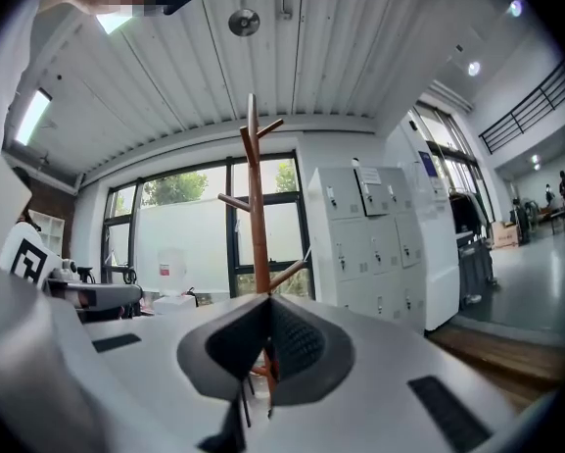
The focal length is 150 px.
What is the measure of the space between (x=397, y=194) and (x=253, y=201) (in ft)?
4.52

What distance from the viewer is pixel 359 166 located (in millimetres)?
1140

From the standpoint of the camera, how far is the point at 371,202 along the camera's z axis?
42.95 inches

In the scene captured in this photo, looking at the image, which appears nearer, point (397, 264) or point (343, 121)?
point (397, 264)

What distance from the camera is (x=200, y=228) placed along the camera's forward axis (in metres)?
1.78

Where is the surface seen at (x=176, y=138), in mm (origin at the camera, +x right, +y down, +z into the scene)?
(-1440, -1202, 1555)

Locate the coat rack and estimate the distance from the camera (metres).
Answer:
(254, 215), 0.314 metres

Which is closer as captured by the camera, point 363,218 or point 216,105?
point 363,218

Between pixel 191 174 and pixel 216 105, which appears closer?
pixel 216 105

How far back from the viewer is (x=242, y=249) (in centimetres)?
175.1

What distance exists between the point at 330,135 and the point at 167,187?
2.52m

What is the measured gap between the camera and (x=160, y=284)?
3.522 ft

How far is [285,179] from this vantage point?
6.464 feet

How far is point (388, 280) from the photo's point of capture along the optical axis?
1.00 metres

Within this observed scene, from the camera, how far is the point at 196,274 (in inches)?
66.03

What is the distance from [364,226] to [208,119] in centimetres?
217.0

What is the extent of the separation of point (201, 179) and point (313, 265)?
1.91 m

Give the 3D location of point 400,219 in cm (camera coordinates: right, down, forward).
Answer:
(102.0, -5.5, 109.3)
